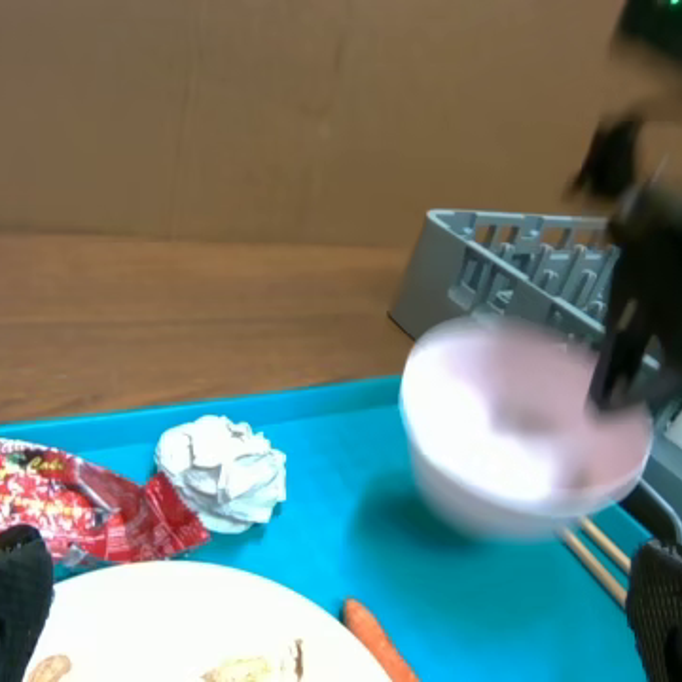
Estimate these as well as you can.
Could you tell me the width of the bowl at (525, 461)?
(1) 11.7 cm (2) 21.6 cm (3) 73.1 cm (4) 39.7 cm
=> (1)
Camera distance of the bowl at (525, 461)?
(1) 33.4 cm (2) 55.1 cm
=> (1)
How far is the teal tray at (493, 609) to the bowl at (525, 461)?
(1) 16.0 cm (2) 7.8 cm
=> (2)
